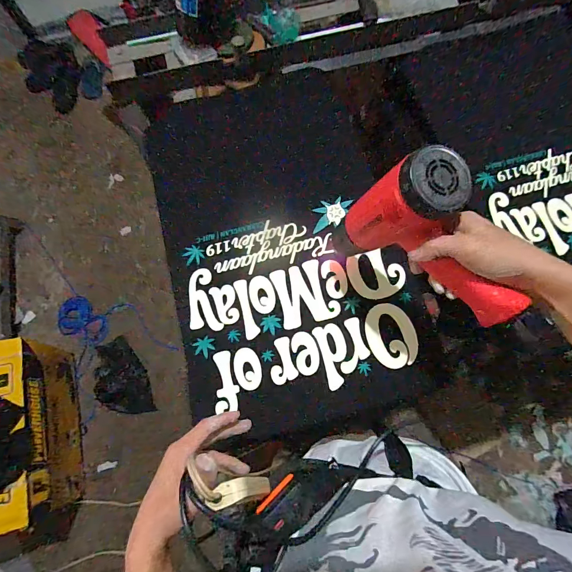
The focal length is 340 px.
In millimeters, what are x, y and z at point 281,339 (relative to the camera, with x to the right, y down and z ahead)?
(-7, 87, 556)

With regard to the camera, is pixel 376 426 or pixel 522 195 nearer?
pixel 376 426

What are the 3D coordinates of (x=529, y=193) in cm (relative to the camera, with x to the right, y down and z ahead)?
(44.5, -17.0, 62.1)

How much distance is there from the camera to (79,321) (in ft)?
1.490

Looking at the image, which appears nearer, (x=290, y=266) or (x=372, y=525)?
(x=372, y=525)

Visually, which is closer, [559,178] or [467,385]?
[467,385]

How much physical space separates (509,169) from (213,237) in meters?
0.565

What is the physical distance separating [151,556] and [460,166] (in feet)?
1.551

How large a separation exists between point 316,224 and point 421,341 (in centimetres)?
26.6

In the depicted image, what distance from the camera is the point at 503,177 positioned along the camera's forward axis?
631mm

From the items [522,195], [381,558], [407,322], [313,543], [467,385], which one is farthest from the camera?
[522,195]

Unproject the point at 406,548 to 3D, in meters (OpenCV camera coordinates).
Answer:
(0.106, 0.231, 0.299)

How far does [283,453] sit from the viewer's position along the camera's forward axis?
1.582 ft

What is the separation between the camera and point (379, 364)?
0.540m

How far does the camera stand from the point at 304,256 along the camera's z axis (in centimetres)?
59.7

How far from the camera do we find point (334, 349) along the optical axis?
21.60 inches

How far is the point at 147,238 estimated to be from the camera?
1.908 feet

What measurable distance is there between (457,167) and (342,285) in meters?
0.286

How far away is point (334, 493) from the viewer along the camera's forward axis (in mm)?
417

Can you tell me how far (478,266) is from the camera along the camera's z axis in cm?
33.3

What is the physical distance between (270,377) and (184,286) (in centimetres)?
21.3

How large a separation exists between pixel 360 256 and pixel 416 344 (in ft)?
0.564

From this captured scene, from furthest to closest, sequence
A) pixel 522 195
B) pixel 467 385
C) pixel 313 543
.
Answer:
1. pixel 522 195
2. pixel 467 385
3. pixel 313 543
